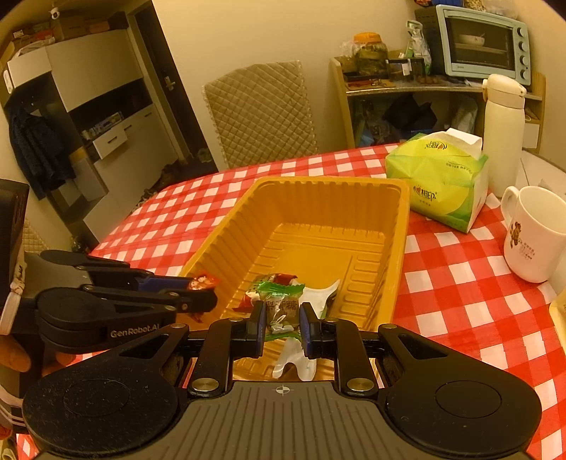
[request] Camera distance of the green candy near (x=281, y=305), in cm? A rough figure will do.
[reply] 14 centimetres
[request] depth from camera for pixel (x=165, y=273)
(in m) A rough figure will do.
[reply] 0.39 metres
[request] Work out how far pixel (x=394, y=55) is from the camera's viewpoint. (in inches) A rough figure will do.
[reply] 35 inches
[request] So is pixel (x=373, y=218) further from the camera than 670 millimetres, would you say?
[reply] Nope
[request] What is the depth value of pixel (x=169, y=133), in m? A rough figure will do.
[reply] 2.78 metres
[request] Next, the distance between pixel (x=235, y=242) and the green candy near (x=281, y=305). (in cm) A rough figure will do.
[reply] 20 centimetres
